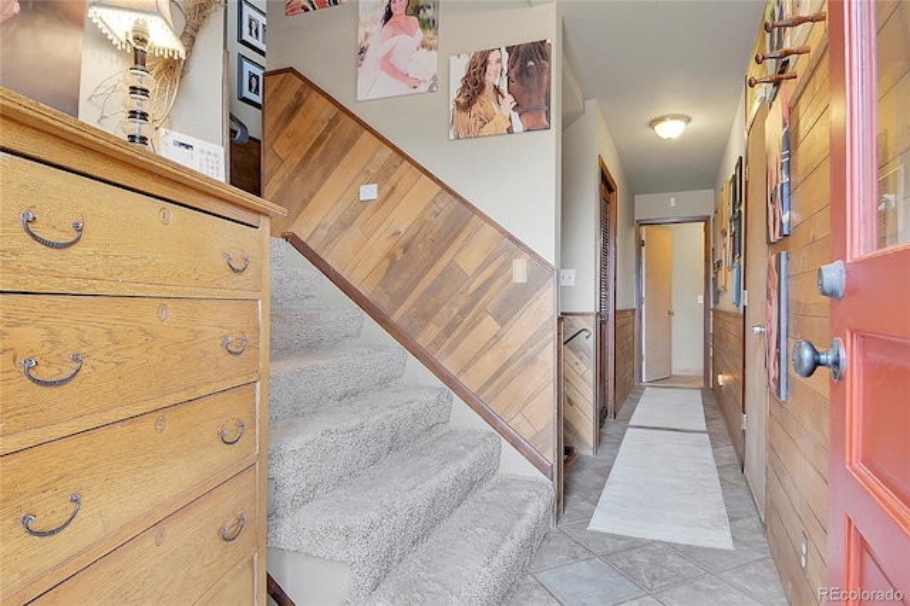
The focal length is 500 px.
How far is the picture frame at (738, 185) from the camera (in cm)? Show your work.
Edges: (738, 157), (737, 208)
True size ≈ 34.7 cm
Apparent size = √((738 - 737)² + (208 - 157)²) = 51 px
Depth = focal length × true size / apparent size = 500 × 34.7 / 51 = 340.2 cm
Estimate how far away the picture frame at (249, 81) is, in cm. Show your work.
Edges: (240, 53), (261, 108)
True size ≈ 36.9 cm
Apparent size = √((261 - 240)² + (108 - 53)²) = 59 px
Depth = focal length × true size / apparent size = 500 × 36.9 / 59 = 312.7 cm
